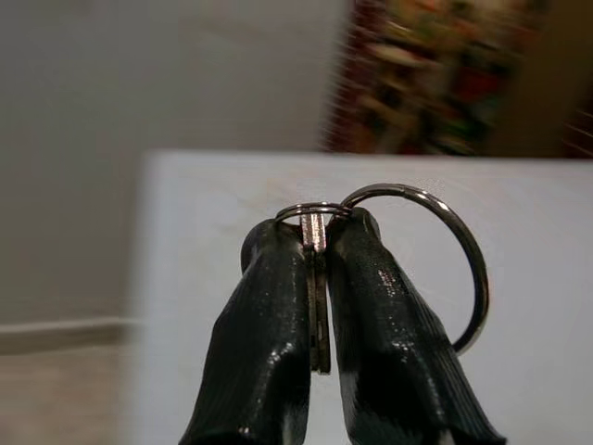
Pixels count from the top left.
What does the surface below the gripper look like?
It is a plain, flat white surface with a straight far edge.
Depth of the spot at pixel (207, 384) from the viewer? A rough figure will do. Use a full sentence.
Relative to the camera, the spot at pixel (207, 384) sits at a depth of 6 centimetres.
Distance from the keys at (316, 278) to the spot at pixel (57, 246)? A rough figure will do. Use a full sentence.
As the crow flies, the spot at pixel (57, 246) to the keys at (316, 278) is 90 centimetres.
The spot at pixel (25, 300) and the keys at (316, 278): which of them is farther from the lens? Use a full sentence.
Comparing how far the spot at pixel (25, 300) and the keys at (316, 278) are from the camera, the farther is the spot at pixel (25, 300).
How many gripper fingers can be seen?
Two gripper fingers can be seen.
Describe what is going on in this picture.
Two black gripper fingers are closed around a thin, shiny metal piece, with metal rings at their tips. They are above a white surface. The background is blurry, with a grey wall and something multicoloured with dark red parts at the top right.
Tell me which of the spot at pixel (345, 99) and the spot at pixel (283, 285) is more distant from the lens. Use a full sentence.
As for the spot at pixel (345, 99) and the spot at pixel (283, 285), the farther away is the spot at pixel (345, 99).
